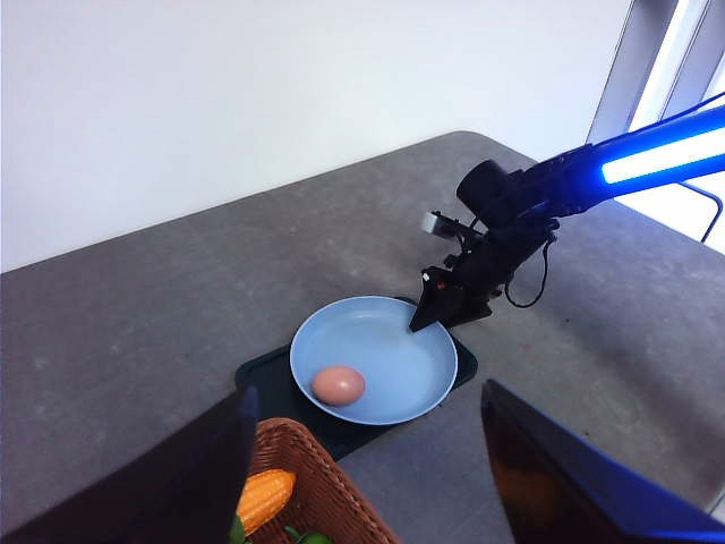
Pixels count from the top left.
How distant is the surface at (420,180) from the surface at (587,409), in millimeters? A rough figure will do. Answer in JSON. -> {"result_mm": 566}
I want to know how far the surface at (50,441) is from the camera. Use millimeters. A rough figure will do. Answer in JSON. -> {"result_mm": 535}
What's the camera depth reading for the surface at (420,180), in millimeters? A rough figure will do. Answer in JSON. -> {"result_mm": 1039}
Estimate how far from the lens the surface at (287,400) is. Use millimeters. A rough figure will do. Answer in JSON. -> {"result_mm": 593}
